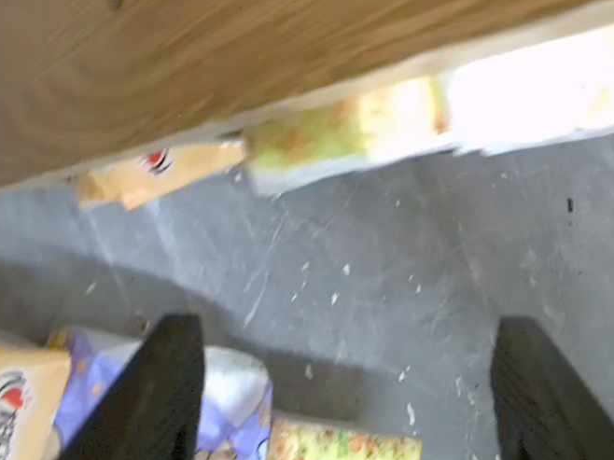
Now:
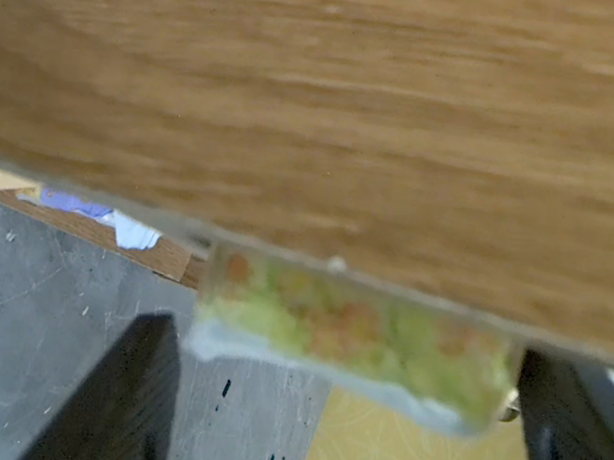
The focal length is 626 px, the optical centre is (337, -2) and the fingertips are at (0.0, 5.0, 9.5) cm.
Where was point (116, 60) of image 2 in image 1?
[127, 75]
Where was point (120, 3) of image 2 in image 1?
[117, 46]
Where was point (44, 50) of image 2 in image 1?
[105, 91]
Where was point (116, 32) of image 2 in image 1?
[121, 62]
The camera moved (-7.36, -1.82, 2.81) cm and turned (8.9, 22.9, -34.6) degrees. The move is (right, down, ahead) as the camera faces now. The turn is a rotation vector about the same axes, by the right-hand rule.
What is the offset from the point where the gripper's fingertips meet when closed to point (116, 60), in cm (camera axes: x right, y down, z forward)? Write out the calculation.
In image 1: (127, 75)
Lens distortion: small
With the camera's turn undone = (127, 75) rotated by (-8.9, -22.9, 34.6) degrees = (-249, -57)
Disparity in x = -249 - 116 = -365 px
Pixels from centre = -249 - 337 = -586 px
Depth = (focal length * move right - pixels from centre * move ahead) / disparity = (626 * (-7.36) - (-586) * 2.81) / (-365) = (-4607.36 - (-1646.66)) / (-365) = -2960.7 / (-365) = 8.1 cm
Right of the camera = (x - centre x) * depth / focal length = (116 - 337) * 8.1 / 626 = -2.9 cm
Down from the camera = (y - centre y) * depth / focal length = (60 - (-2)) * 8.1 / 626 = 0.8 cm
Offset = (right, down, depth) - fingertips = (-2.9, 0.8, 8.1) - (0.0, 5.0, 9.5) = (-2.9, -4.2, -1.4) cm
Would closing now pinch that exact spot? no
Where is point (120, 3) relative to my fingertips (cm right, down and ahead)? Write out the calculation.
In image 1: (117, 46)
Lens distortion: small
With the camera's turn undone = (117, 46) rotated by (-8.9, -22.9, 34.6) degrees = (-234, -94)
Disparity in x = -234 - 120 = -354 px
Pixels from centre = -234 - 337 = -571 px
Depth = (focal length * move right - pixels from centre * move ahead) / disparity = (626 * (-7.36) - (-571) * 2.81) / (-354) = (-4607.36 - (-1604.51)) / (-354) = -3002.85 / (-354) = 8.5 cm
Right of the camera = (x - centre x) * depth / focal length = (120 - 337) * 8.5 / 626 = -2.9 cm
Down from the camera = (y - centre y) * depth / focal length = (3 - (-2)) * 8.5 / 626 = 0.1 cm
Offset = (right, down, depth) - fingertips = (-2.9, 0.1, 8.5) - (0.0, 5.0, 9.5) = (-2.9, -4.9, -1.0) cm
Would closing now pinch that exact spot? no
